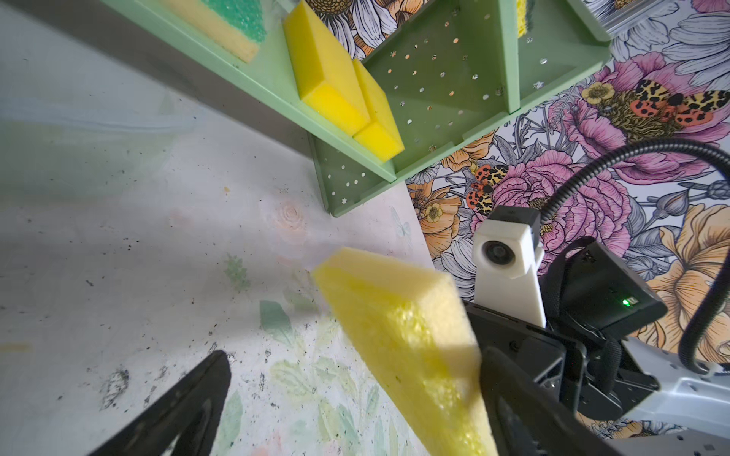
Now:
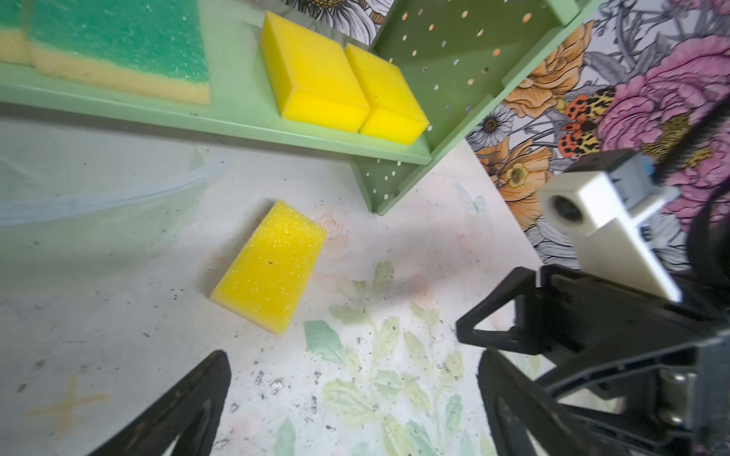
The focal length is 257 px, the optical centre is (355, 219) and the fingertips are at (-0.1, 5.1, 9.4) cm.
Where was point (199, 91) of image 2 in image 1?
[248, 47]
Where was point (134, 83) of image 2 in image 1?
[193, 13]
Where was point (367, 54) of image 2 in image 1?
[368, 73]
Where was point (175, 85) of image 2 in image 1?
[230, 32]
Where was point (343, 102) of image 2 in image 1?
[354, 107]
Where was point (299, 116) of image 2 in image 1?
[315, 105]
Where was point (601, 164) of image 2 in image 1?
[523, 218]
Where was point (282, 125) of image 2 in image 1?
[301, 107]
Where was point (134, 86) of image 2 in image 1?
[192, 15]
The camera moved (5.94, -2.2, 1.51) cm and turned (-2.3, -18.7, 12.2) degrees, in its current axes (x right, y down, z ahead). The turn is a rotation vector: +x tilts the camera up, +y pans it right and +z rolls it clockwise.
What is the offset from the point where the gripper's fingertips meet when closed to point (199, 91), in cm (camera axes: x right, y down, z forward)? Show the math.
In image 1: (248, 47)
Lens distortion: small
With the camera's turn undone = (248, 47) rotated by (2.3, 18.7, -12.2) degrees = (304, 66)
Shift in x = 304 - 199 = 105 px
Pixels from centre = 304 - 355 = -51 px
Depth = (focal length · move right - pixels from centre · move ahead) / shift = (257 · 5.94 - (-51) · 1.51) / 105 = (1526.58 - (-77.01)) / 105 = 1603.59 / 105 = 15.3 cm
Right of the camera ≈ -9.3 cm
Down from the camera ≈ -7.1 cm
From the fingertips = (right, down, depth) - fingertips = (-9.3, -7.1, 15.3) - (-0.1, 5.1, 9.4) = (-9.2, -12.2, 5.9) cm
Between the fingers? no
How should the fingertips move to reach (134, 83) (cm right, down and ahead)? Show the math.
In image 1: (193, 13)
Lens distortion: small
With the camera's turn undone = (193, 13) rotated by (2.3, 18.7, -12.2) degrees = (256, 55)
Shift in x = 256 - 134 = 122 px
Pixels from centre = 256 - 355 = -99 px
Depth = (focal length · move right - pixels from centre · move ahead) / shift = (257 · 5.94 - (-99) · 1.51) / 122 = (1526.58 - (-149.49)) / 122 = 1676.07 / 122 = 13.7 cm
Right of the camera ≈ -11.8 cm
Down from the camera ≈ -6.8 cm
From the fingertips = (right, down, depth) - fingertips = (-11.8, -6.8, 13.7) - (-0.1, 5.1, 9.4) = (-11.7, -11.9, 4.3) cm
Between the fingers? no
